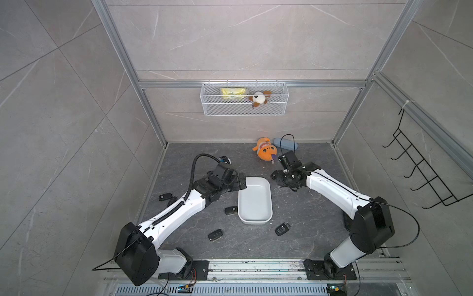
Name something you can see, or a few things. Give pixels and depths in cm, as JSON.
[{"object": "black silver car key", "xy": [280, 230], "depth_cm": 84.5}, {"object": "brown white plush dog", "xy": [256, 101], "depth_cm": 87.4}]
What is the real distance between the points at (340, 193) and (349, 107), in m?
0.777
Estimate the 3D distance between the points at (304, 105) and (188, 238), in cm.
94.1
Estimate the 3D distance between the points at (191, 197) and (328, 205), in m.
0.741
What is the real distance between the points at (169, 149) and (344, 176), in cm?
112.3
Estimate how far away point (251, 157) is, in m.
1.158
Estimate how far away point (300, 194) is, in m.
0.982
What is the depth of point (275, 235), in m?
0.846
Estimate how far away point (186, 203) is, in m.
0.509
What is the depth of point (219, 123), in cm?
116.5
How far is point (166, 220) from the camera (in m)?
0.459
